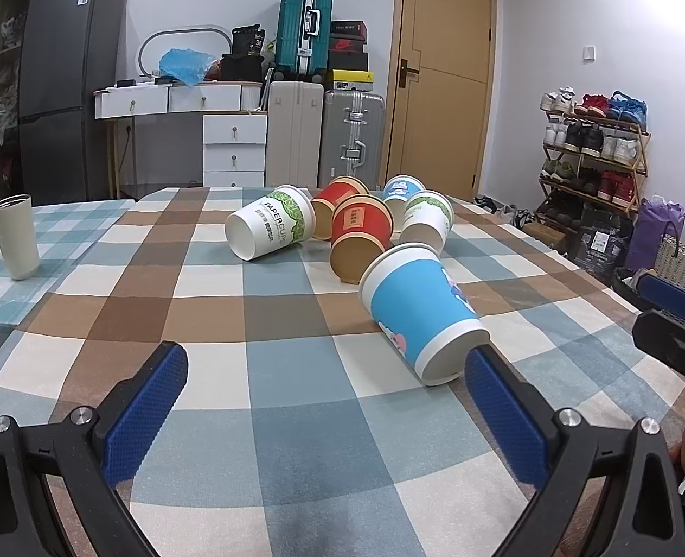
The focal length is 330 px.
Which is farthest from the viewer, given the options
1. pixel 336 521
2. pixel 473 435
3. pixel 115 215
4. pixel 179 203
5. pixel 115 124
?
pixel 115 124

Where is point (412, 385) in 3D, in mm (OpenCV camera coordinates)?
(47, 73, 214)

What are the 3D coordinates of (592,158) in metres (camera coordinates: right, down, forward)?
(1.351, -0.593, 1.324)

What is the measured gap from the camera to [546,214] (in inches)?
68.22

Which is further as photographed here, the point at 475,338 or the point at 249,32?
the point at 249,32

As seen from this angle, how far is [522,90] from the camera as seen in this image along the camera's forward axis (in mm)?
2021

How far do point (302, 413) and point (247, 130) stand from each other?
1698mm

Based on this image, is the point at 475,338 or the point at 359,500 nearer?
the point at 359,500

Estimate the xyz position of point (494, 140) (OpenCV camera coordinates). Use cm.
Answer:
(130.6, -113.6, 244.4)

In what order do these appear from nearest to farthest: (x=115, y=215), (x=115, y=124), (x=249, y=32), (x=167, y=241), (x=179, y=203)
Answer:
(x=167, y=241), (x=179, y=203), (x=115, y=215), (x=249, y=32), (x=115, y=124)

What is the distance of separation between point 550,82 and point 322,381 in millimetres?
2572

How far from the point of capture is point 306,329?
25.8cm

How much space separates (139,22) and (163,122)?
30.56 inches

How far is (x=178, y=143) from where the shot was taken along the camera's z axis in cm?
182.1

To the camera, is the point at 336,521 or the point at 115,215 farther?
the point at 115,215

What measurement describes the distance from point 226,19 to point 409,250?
222.8cm

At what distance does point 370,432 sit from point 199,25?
7.579ft

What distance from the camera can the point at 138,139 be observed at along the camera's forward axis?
1.726 meters

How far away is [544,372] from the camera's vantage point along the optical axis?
22.7 cm

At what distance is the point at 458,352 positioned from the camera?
0.641 feet

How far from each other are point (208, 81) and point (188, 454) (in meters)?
1.912

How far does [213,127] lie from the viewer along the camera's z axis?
151.2 cm

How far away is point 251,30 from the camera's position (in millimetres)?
1346
